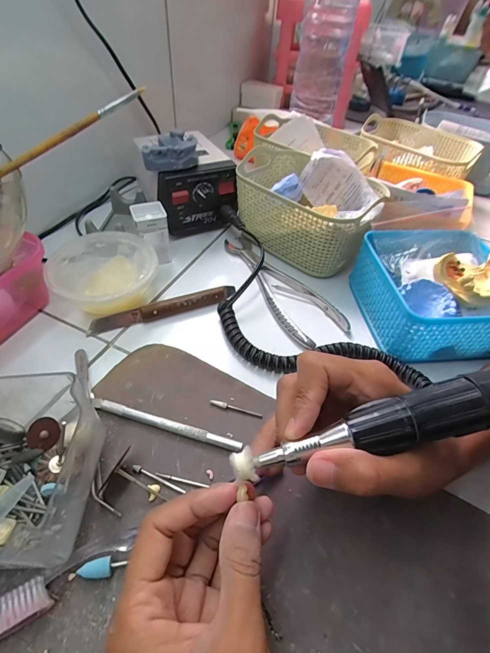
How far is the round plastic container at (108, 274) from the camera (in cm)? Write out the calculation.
Edges: (44, 271), (158, 271)
Actual size across the view ≈ 11.6 cm
Apparent size = 158 - 44 = 114 px
Focal length ≈ 330 px
Distance from the camera = focal length · actual size / apparent size = 330 · 11.6 / 114 = 33.6 cm
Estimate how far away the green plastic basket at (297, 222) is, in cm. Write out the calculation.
Edges: (321, 125), (320, 278)
Actual size across the view ≈ 19.1 cm
Apparent size = √((321 - 320)² + (278 - 125)²) = 153 px
Distance from the camera = focal length · actual size / apparent size = 330 · 19.1 / 153 = 41.2 cm
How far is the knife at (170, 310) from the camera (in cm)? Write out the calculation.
Edges: (88, 329), (235, 290)
Actual size across the view ≈ 15.4 cm
Apparent size = √((235 - 88)² + (329 - 290)²) = 152 px
Distance from the camera = focal length · actual size / apparent size = 330 · 15.4 / 152 = 33.4 cm
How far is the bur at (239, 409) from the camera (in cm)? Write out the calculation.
Edges: (209, 402), (262, 416)
Actual size across the view ≈ 4.5 cm
Apparent size = √((262 - 209)² + (416 - 402)²) = 55 px
Distance from the camera = focal length · actual size / apparent size = 330 · 4.5 / 55 = 27.0 cm
